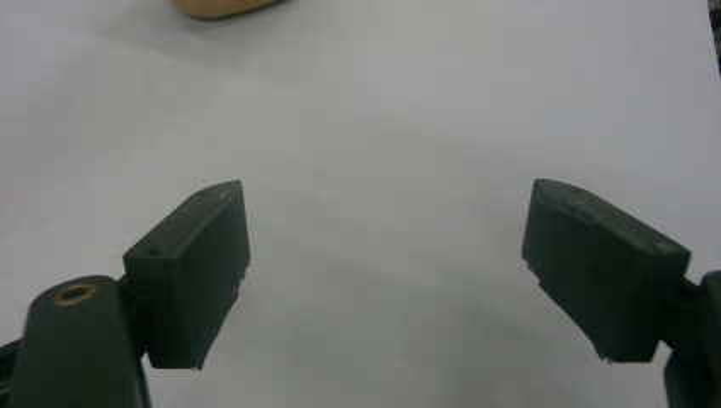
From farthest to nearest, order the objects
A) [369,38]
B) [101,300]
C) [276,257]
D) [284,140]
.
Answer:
[369,38], [284,140], [276,257], [101,300]

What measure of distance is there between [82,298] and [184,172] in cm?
8.9

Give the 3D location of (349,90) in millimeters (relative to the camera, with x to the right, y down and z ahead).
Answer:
(-5, -51, 167)

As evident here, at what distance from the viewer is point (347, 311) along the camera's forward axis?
117mm

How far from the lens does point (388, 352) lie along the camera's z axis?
111 millimetres

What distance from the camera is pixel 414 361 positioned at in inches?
4.33

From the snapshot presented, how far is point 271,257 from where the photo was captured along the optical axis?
0.127 meters

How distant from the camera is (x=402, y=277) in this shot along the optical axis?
0.123 metres

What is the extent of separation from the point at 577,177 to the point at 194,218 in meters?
0.138

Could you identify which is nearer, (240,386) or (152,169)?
(240,386)

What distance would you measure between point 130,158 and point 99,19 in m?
0.101

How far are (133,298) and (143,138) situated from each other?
109 mm

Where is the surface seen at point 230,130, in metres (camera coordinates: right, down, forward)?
(-0.054, -0.031, 0.155)

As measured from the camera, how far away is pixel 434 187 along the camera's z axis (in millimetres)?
141

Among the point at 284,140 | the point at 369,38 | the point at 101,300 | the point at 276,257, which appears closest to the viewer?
the point at 101,300

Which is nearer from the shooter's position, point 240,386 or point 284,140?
point 240,386

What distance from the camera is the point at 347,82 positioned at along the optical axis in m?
0.169

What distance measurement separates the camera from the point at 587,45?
0.601ft

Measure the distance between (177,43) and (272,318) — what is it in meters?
0.148

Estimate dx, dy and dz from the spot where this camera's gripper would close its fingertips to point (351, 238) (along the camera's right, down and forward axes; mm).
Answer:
(-12, 6, 18)

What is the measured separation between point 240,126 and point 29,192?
0.268ft

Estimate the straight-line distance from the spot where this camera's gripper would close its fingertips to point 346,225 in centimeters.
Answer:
2.5

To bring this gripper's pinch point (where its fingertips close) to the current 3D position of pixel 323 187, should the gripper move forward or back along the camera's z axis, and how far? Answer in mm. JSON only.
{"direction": "forward", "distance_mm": 29}

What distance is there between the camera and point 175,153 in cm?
14.8

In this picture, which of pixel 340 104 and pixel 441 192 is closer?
pixel 441 192

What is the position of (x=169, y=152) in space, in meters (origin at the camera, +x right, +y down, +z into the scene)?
(-0.077, -0.021, 0.149)

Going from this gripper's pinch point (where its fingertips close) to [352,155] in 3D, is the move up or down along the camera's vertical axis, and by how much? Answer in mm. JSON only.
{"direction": "up", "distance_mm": 26}
